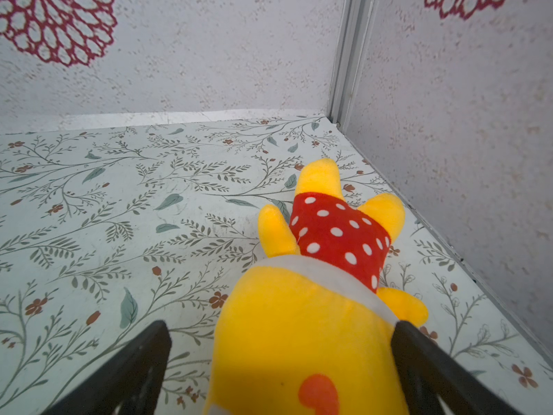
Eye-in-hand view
(1) Range to the yellow plush toy at (312,287) in meters?
Solution: Approximately 0.11 m.
(2) Left or right of the claw is the yellow plush toy at (312,287)?
Solution: Going by the photo, right.
